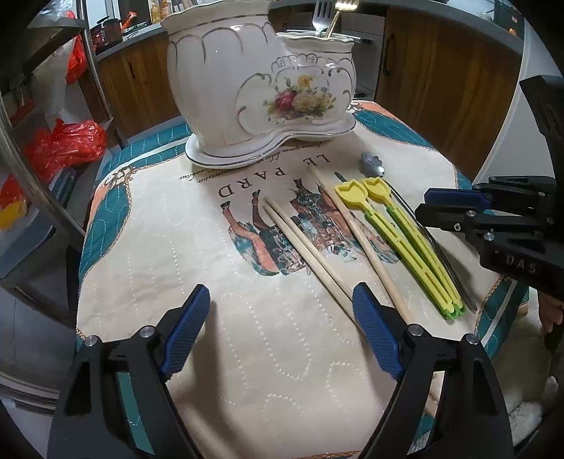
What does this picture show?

A black two-fingered gripper is over a table with a patterned cover, where several thin sticks and utensils lie near a white ceramic holder, and another black gripper reaches in from the right.

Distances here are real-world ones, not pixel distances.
Distance of the spot at (233, 187) relative to the spot at (447, 278)?

about 18.6cm

Is the spot at (447, 278) nearer to the camera than the spot at (136, 138), or the other way round?

the spot at (447, 278)

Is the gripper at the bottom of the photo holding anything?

No, its two fingers are spread open and it doesn't appear to be gripping anything.

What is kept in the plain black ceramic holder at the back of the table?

The ceramic holder is white with a painted floral design, not plain black, and it has forks or similar utensils in it.

which is deeper the spot at (228, 159) or the white floral two-pot ceramic holder at (261, 88)

the spot at (228, 159)

Work out which of the spot at (200, 127) and the metal flower-headed spoon at (370, 164) is closer to the camera.

the spot at (200, 127)

